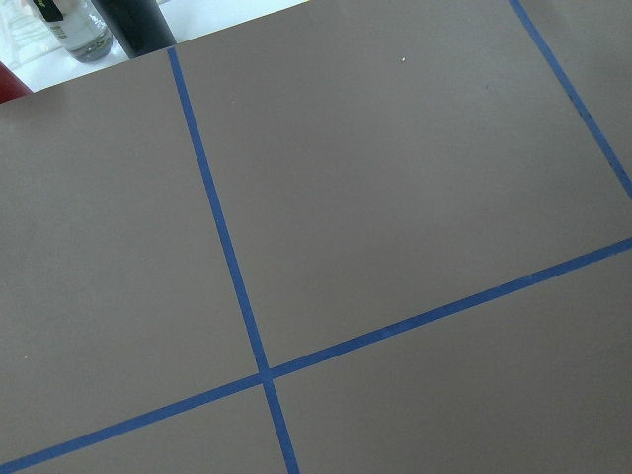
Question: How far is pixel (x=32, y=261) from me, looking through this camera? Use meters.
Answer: 0.484

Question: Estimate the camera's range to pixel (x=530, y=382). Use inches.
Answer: 16.3

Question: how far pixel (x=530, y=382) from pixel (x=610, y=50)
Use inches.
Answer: 14.9

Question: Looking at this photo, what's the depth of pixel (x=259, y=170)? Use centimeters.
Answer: 49.7

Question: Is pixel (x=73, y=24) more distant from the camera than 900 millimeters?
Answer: No

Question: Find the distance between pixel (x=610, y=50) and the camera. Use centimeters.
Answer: 50.8

